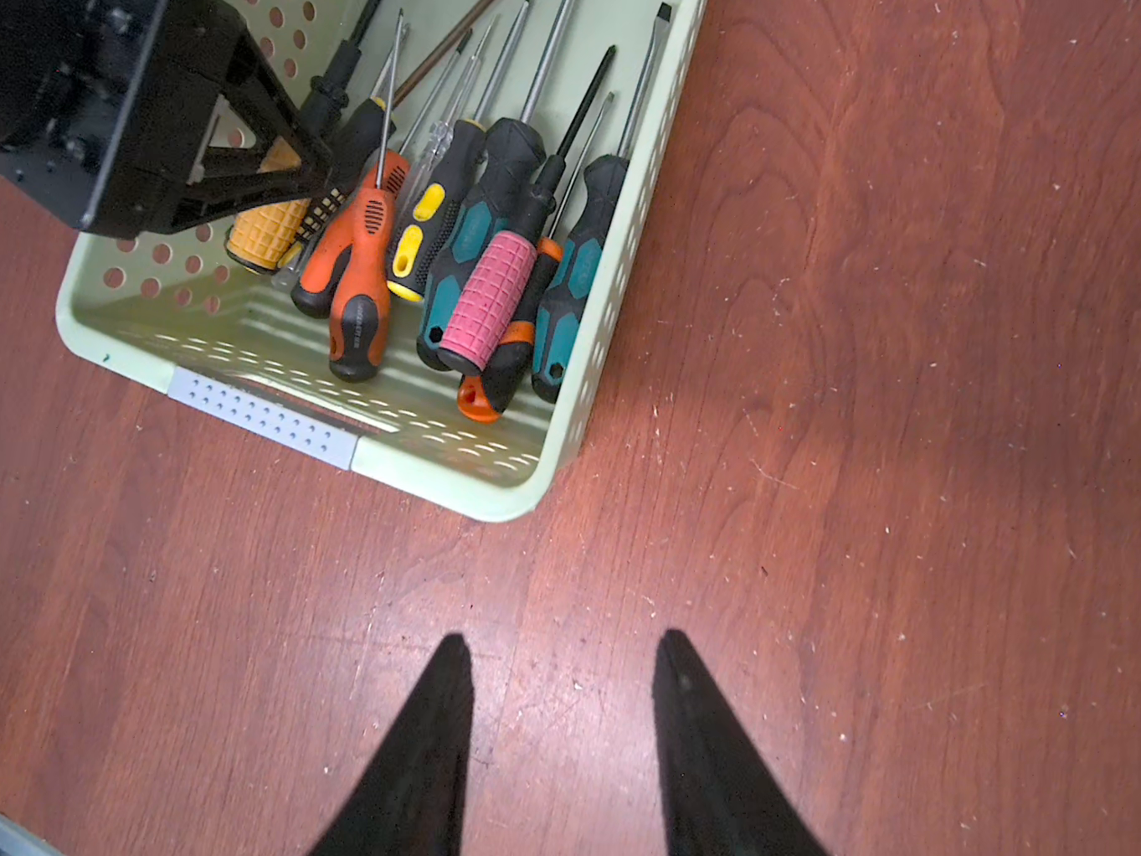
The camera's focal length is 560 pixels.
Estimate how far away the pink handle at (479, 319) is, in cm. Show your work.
Physical span ~ 5.7 cm
Edge pixels: (456, 368), (519, 236)
Span in the image = sqrt((519 - 456)**2 + (368 - 236)**2) = 146 px
Depth = focal length * physical span / span in the image = 560 * 5.7 / 146 = 21.9 cm
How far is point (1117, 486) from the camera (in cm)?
20.8
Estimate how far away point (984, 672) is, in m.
0.208
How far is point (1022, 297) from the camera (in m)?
0.224
